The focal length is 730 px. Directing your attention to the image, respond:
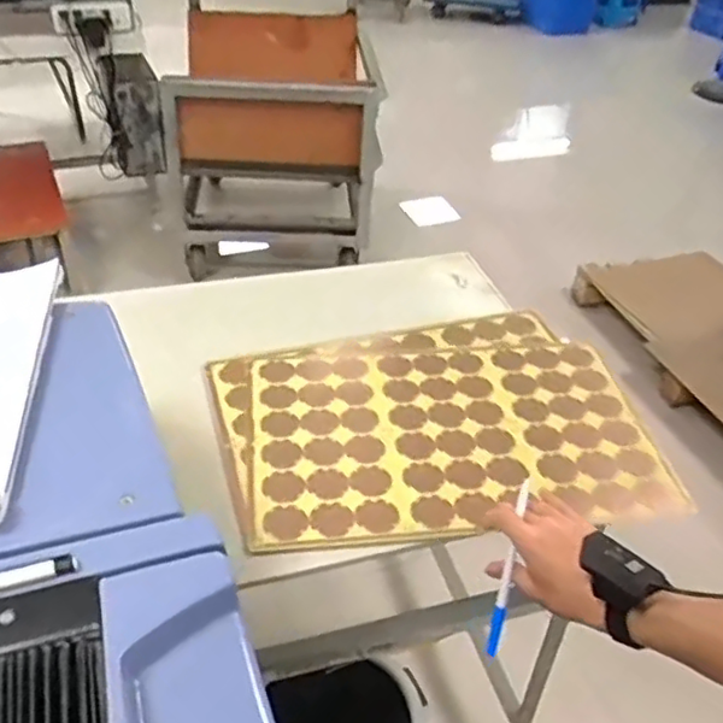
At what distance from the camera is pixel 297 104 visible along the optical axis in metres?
2.011

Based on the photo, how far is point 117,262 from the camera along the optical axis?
2.439 meters

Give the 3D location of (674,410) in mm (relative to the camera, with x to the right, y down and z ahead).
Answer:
(830, 130, 1928)

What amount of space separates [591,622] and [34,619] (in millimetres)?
450

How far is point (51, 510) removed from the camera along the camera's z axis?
46.3 centimetres

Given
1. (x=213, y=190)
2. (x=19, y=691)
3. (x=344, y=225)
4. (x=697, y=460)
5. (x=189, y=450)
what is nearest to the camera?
(x=19, y=691)

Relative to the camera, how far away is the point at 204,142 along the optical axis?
2057 mm

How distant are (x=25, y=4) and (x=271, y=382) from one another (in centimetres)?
191.5

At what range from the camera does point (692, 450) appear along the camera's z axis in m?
1.833

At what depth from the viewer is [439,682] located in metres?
1.305

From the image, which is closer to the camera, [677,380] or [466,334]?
[466,334]

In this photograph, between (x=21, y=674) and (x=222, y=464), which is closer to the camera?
(x=21, y=674)

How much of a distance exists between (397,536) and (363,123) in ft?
5.070

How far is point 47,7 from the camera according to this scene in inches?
87.02

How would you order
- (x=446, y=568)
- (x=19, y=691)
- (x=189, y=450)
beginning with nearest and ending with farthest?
(x=19, y=691) < (x=189, y=450) < (x=446, y=568)

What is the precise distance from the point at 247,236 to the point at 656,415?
1323mm

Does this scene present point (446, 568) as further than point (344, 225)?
No

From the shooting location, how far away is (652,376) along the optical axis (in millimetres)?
2089

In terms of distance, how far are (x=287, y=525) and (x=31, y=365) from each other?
29.7 cm

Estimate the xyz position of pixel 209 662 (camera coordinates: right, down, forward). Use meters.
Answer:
(-0.087, 0.173, 0.417)

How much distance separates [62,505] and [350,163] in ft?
5.952

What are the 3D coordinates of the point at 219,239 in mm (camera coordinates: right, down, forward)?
(-445, -385, 2284)

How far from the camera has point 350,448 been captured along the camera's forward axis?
0.819 meters
